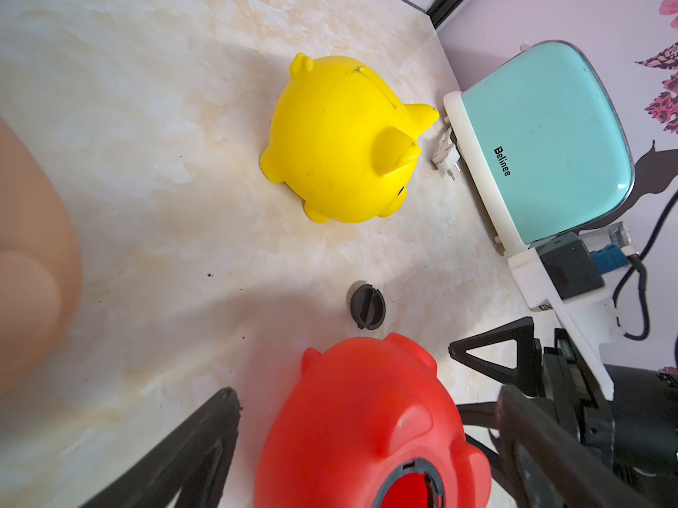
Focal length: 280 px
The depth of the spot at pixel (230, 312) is 19.5 centimetres.
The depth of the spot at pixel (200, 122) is 21.6 centimetres.
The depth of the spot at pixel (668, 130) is 41.5 centimetres.
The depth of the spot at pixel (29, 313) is 7.9 centimetres.
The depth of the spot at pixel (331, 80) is 17.8 centimetres.
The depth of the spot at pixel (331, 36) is 33.8 centimetres.
